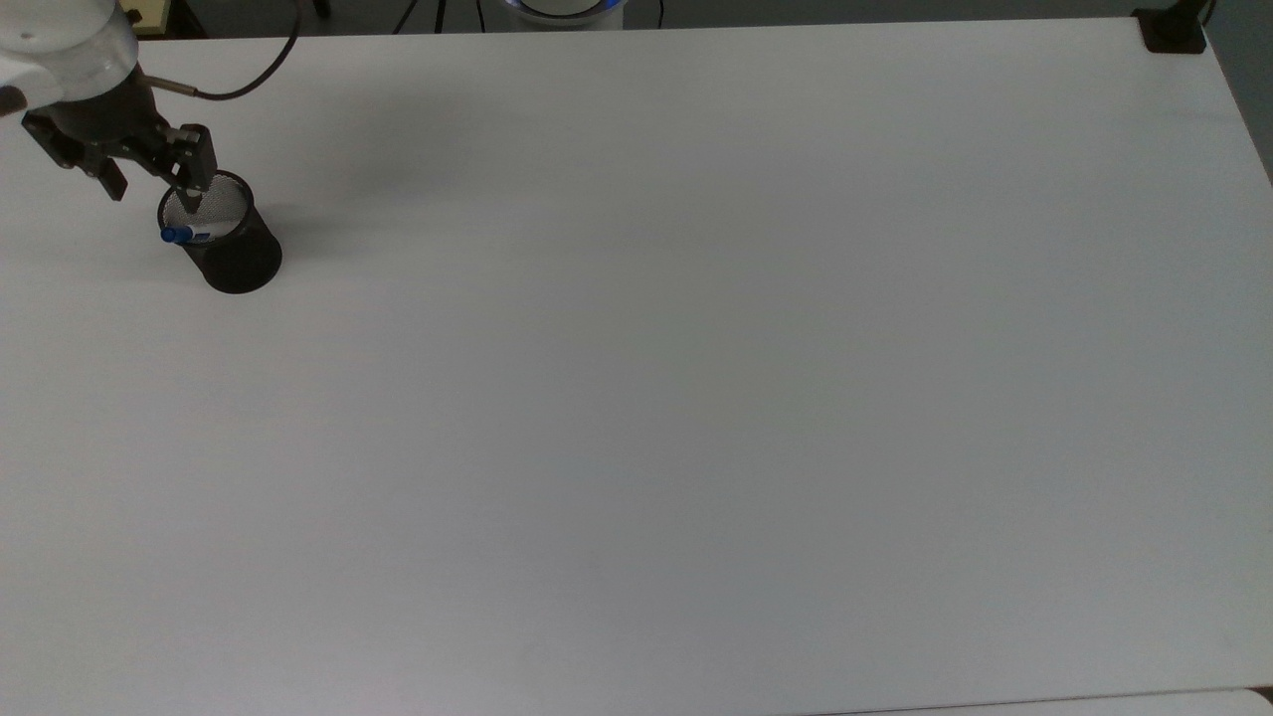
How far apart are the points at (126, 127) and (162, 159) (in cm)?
7.1
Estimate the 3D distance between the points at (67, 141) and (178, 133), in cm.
11.9
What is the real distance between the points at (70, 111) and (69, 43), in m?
0.075
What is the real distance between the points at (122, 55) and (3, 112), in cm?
8.6
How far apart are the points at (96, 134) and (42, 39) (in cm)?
10.1
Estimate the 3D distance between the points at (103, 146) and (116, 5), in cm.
15.1
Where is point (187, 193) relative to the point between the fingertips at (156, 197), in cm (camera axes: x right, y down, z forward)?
4.0, 0.1, -2.5
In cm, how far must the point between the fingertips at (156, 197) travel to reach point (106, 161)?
4.9
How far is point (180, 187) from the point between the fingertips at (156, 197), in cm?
6.0
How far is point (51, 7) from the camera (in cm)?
56.4
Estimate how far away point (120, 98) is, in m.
0.655
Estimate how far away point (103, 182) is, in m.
0.772
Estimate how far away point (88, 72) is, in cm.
61.2
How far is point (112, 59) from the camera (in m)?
0.621
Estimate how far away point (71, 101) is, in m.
0.641
